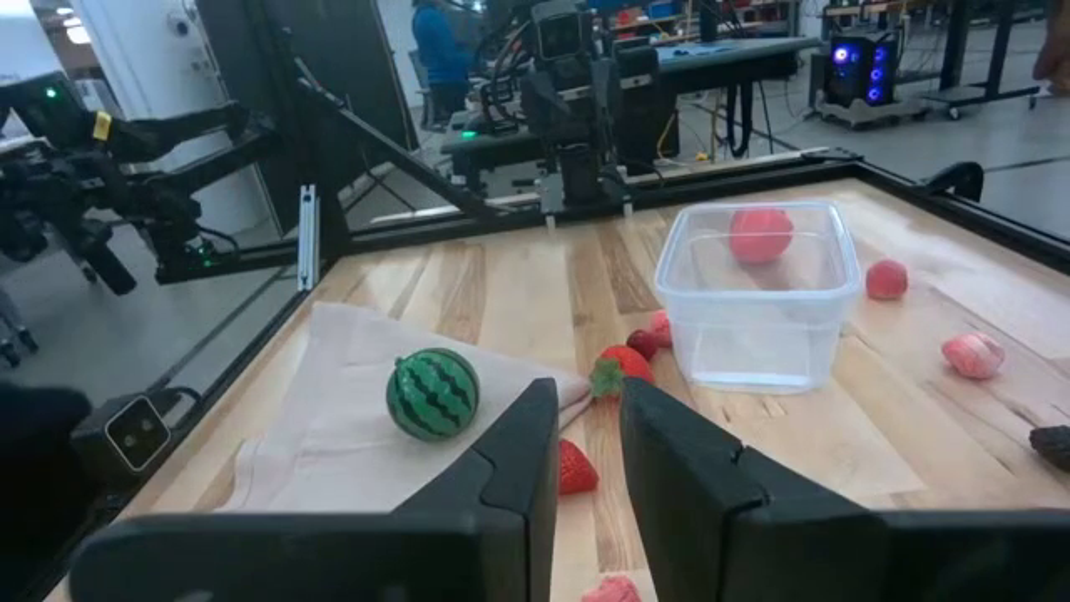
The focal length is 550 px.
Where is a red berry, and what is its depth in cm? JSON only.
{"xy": [886, 276], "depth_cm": 44.8}
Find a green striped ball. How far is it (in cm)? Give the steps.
Location: (432, 387)
Edges: (433, 348), (433, 440)
Size in the image = 440 - 348 = 92 px
True size ~ 6.1 cm
Depth = focal length * true size / size in the image = 550 * 6.1 / 92 = 36.5 cm
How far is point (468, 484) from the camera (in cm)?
6.4
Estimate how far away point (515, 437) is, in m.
0.078
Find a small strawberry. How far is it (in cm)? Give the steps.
Location: (577, 482)
Edges: (578, 448), (578, 492)
Size in the image = 492 - 448 = 44 px
True size ~ 2.4 cm
Depth = focal length * true size / size in the image = 550 * 2.4 / 44 = 30.0 cm
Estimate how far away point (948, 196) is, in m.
0.585
